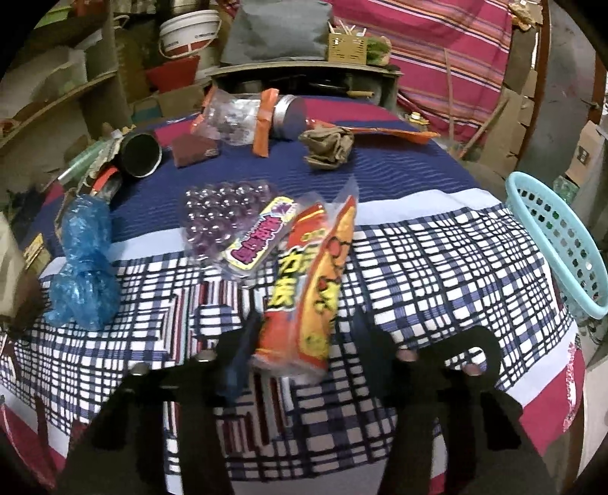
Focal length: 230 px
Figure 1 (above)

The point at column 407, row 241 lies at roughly 6 inches from the camera.
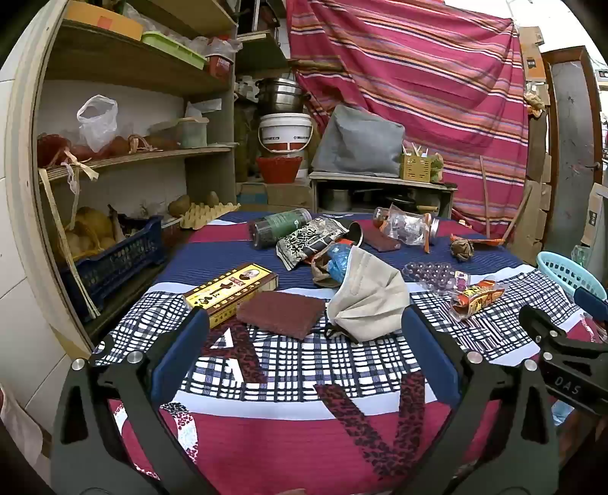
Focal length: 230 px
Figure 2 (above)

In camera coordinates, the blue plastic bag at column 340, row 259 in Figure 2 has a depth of 11 inches.
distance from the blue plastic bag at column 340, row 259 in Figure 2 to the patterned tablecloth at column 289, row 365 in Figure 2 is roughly 6 inches
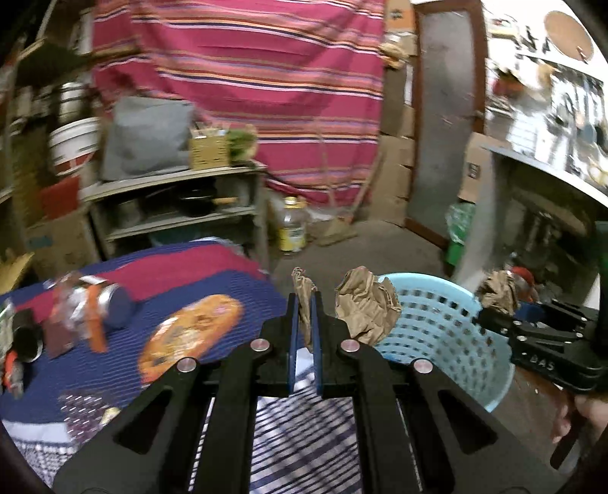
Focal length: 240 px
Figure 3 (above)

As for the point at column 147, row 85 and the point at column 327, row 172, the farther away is the point at column 327, row 172.
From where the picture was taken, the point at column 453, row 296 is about 12 inches away.
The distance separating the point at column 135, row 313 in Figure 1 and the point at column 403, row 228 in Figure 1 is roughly 8 inches.
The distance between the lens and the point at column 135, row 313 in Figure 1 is 5 inches.
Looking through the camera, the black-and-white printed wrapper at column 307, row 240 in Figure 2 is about 15 inches away.
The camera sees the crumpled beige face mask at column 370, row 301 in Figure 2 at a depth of 9 inches.
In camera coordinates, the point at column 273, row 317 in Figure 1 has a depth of 4 inches.
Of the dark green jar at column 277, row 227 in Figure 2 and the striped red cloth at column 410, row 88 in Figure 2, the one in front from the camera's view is the dark green jar.
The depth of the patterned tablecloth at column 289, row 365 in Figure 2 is 8 inches.
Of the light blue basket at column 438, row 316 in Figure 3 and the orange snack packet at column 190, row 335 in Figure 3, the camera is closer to the orange snack packet.
